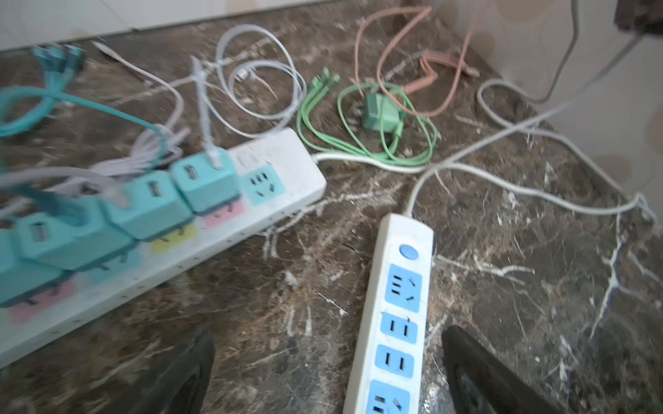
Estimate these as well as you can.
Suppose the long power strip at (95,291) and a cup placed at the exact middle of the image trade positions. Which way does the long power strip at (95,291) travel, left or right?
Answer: Right.
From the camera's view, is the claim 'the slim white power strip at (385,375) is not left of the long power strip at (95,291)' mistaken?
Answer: No.
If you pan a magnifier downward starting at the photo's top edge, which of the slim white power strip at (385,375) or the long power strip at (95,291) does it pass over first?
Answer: The long power strip.
